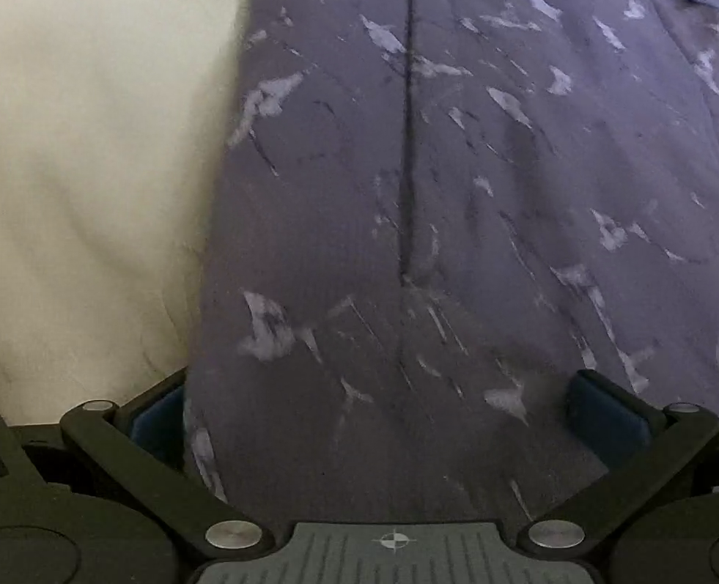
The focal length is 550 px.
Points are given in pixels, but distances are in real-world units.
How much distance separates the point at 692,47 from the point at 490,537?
0.29m

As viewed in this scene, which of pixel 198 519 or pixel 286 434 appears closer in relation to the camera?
pixel 198 519

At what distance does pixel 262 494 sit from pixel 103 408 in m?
0.04

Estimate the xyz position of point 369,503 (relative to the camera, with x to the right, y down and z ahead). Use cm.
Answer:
(0.2, 5.1, 12.4)

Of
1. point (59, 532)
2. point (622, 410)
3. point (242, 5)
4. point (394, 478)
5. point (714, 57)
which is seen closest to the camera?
point (59, 532)

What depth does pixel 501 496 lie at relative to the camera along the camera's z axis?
0.13m

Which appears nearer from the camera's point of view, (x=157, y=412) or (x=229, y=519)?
(x=229, y=519)

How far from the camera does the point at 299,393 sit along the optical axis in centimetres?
13.0

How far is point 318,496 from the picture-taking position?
0.400 ft

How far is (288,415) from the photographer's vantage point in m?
0.13

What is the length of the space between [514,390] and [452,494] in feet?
0.11

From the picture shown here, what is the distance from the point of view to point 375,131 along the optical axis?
0.538ft

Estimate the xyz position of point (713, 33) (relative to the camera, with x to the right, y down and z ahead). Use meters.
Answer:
(0.211, -0.152, 0.247)

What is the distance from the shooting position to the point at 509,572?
5.6 cm

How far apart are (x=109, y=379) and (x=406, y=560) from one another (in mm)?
97

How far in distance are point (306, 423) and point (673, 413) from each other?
8.2cm

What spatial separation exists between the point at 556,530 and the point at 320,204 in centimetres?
10.9

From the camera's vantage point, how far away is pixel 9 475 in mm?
68

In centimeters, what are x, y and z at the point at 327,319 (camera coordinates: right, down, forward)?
(-0.8, 0.7, 13.9)

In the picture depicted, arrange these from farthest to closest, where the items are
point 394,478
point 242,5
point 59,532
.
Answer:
point 242,5 > point 394,478 > point 59,532

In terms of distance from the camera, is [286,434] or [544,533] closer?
[544,533]

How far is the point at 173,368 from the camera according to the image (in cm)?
13.4

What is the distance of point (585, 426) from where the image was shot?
0.12 metres
